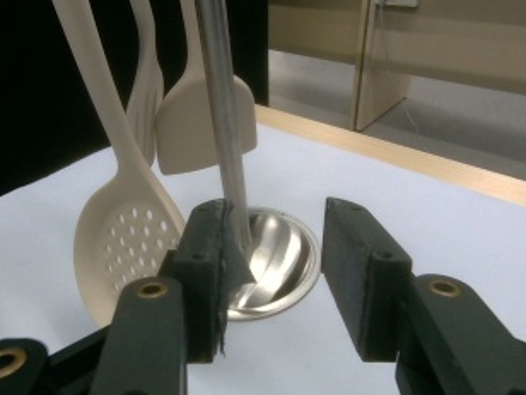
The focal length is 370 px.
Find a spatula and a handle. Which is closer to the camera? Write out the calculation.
Spatula: at (130, 224), depth ≈ 20.7 cm
Handle: at (94, 77), depth ≈ 15.7 cm
Compare the depths: 15.7 < 20.7
Answer: handle
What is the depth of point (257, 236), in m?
0.371
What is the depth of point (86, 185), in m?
0.472
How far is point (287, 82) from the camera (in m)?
2.519
